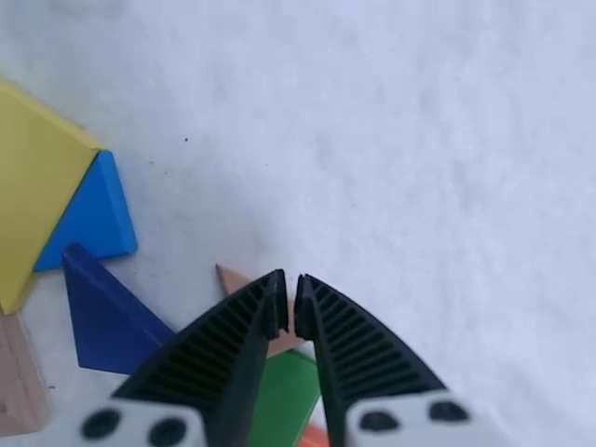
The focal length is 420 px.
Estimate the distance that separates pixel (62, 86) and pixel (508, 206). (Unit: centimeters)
15.2 cm
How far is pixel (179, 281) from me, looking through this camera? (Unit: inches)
5.9 in
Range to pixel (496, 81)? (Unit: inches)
5.2 in
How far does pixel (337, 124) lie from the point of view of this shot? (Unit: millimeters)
137 mm
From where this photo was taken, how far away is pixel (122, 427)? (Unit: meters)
0.073 m
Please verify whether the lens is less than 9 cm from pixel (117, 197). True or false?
false
